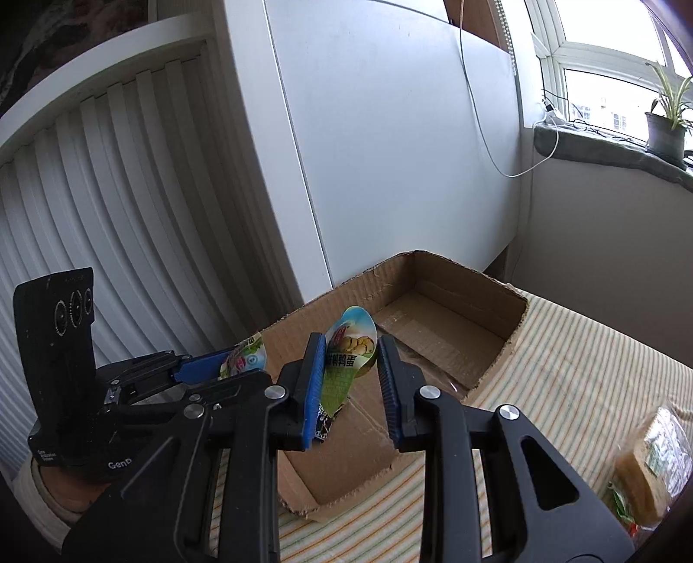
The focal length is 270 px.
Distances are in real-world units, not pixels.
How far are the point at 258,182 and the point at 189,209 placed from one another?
14.2cm

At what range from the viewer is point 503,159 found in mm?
466

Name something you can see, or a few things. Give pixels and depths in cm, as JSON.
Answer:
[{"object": "green-and-blue egg packet", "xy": [348, 346], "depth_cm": 10.6}]

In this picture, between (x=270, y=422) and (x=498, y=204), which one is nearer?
(x=270, y=422)

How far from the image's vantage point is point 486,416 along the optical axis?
2.52 inches

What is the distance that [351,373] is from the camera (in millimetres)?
103

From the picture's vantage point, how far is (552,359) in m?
0.205

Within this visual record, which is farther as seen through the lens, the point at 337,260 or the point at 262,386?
the point at 337,260

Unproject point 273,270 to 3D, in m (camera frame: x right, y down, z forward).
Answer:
(-0.085, -0.004, 0.299)

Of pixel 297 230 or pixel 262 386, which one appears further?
pixel 297 230

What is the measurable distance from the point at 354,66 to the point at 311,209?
0.157 m

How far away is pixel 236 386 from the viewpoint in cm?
13.0

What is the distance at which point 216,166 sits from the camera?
0.280 meters

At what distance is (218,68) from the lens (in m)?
0.169

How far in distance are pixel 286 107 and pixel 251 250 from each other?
20.4cm

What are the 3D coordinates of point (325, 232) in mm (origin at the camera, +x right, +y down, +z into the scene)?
(-22, -40, 257)

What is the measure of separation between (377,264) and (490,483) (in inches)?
10.17

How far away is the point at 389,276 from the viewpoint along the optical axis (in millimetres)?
311
